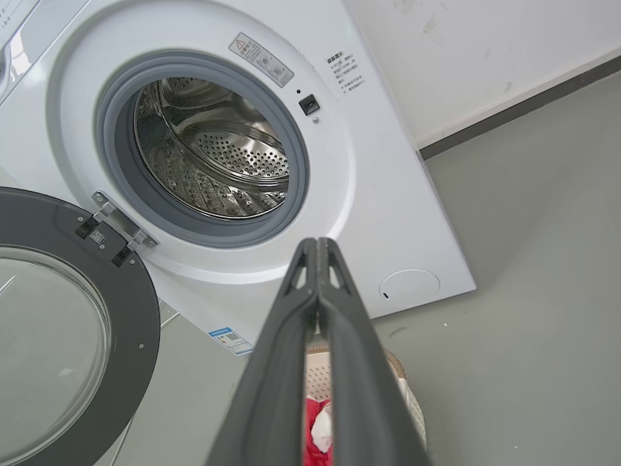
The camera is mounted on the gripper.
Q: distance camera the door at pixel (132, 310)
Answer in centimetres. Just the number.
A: 56.7
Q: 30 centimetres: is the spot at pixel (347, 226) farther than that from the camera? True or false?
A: True
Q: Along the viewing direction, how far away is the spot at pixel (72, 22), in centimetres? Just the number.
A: 38.7
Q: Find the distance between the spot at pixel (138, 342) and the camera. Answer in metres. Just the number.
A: 0.567
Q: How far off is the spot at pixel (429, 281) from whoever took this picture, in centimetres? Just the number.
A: 60.4
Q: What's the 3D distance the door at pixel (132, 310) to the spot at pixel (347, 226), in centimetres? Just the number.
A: 40.5
